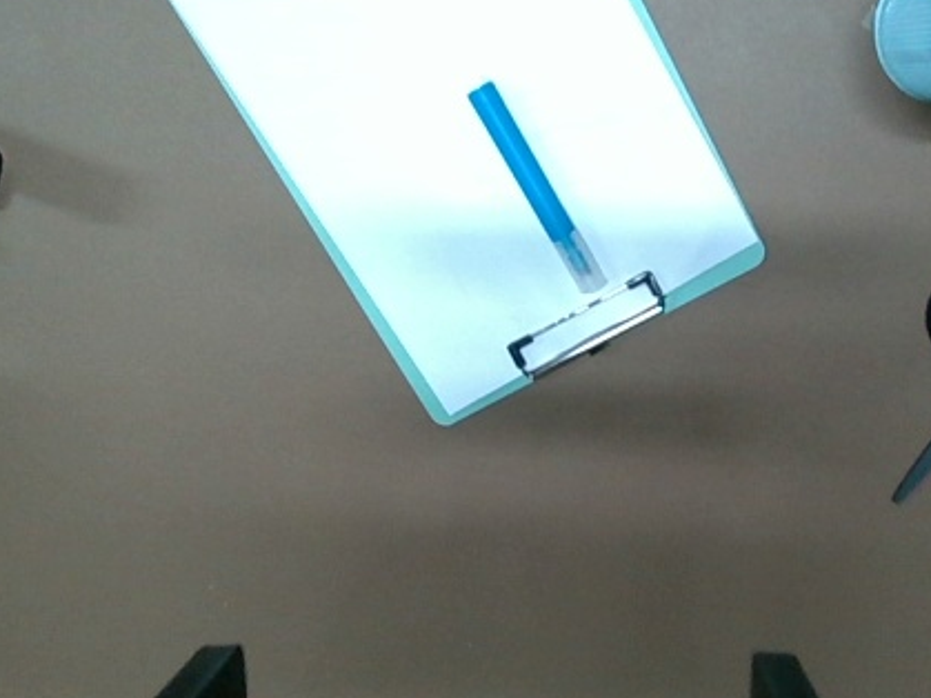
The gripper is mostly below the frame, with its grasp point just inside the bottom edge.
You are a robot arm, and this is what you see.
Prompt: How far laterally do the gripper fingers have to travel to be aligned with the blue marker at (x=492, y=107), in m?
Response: 0.024 m to the left.

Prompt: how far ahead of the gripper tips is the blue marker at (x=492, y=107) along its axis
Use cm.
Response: 31.7 cm.

